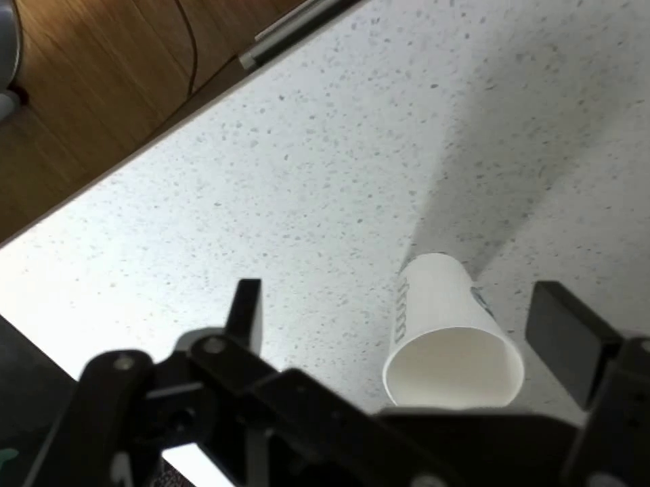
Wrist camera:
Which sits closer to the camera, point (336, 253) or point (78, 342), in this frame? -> point (336, 253)
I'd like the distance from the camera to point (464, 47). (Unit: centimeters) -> 28.5
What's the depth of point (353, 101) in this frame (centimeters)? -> 30.3
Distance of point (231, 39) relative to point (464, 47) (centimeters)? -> 102.0
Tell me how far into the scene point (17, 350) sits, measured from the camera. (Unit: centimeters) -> 103.2
